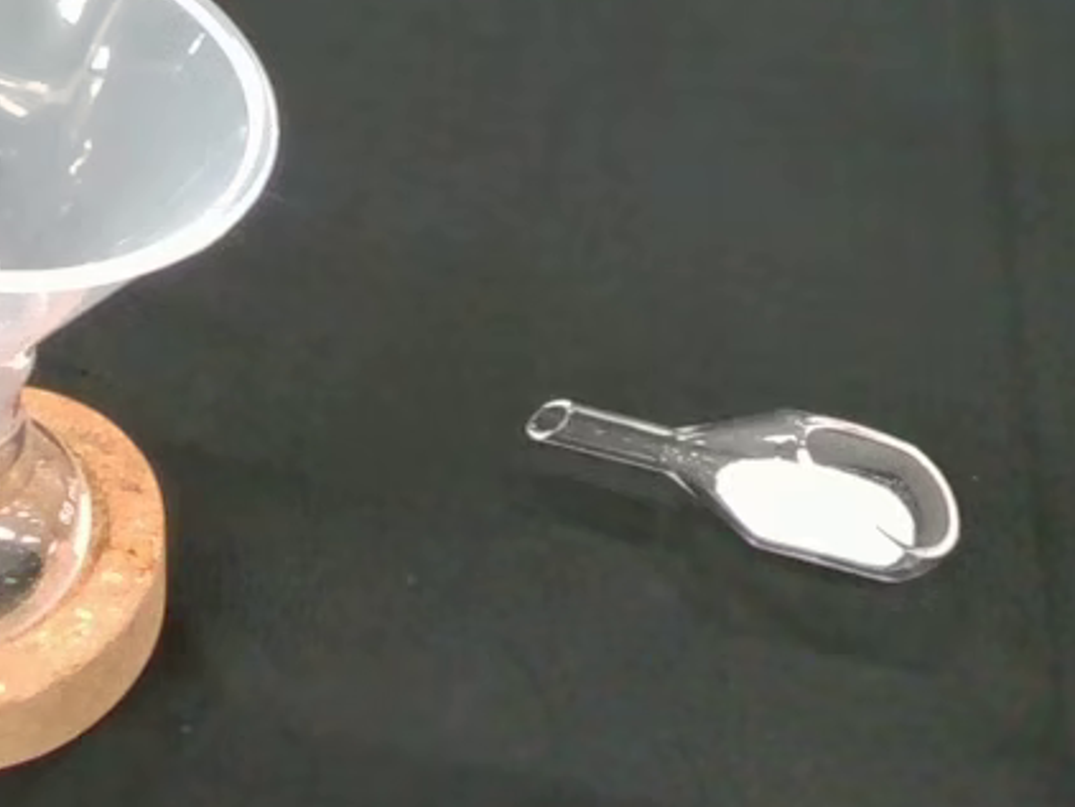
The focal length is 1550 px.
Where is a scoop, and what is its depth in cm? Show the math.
Location: (831, 492)
Edges: (536, 413), (957, 527)
Apparent size = √((957 − 536)² + (527 − 413)²) = 436 px
Actual size ≈ 10.6 cm
Distance from the camera = focal length × actual size ÷ apparent size = 1550 × 10.6 ÷ 436 = 37.7 cm
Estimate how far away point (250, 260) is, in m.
0.42
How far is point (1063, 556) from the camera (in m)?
0.40
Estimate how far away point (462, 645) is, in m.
0.35
